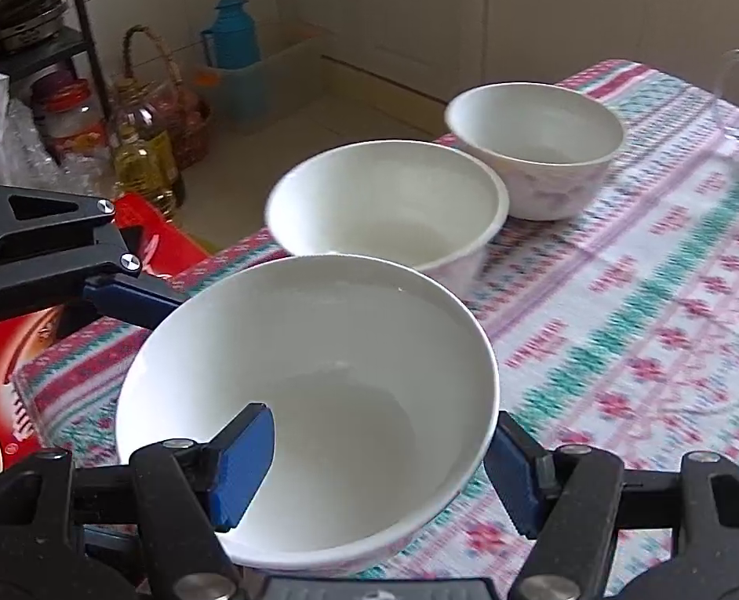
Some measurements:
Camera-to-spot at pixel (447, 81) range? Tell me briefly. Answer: Maybe 139.5 centimetres.
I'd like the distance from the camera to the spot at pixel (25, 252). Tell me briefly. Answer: Approximately 17.7 centimetres.
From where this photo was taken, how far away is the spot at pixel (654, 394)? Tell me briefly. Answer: Maybe 24.5 centimetres.
